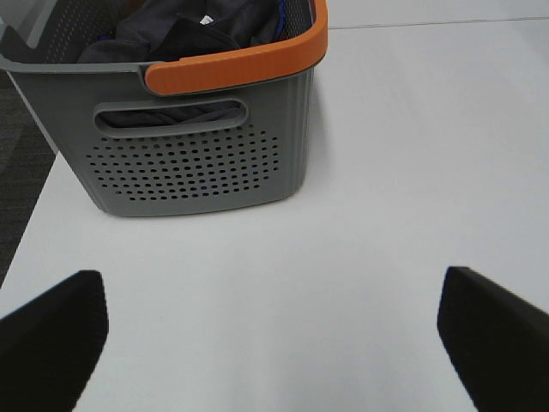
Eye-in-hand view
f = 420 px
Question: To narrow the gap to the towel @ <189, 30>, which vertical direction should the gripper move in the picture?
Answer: up

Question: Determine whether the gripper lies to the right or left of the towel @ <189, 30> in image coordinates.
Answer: right

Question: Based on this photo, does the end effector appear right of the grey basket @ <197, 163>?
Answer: yes

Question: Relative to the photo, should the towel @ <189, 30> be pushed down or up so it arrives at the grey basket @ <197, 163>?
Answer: down

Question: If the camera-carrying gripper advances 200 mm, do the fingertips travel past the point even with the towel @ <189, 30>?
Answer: no

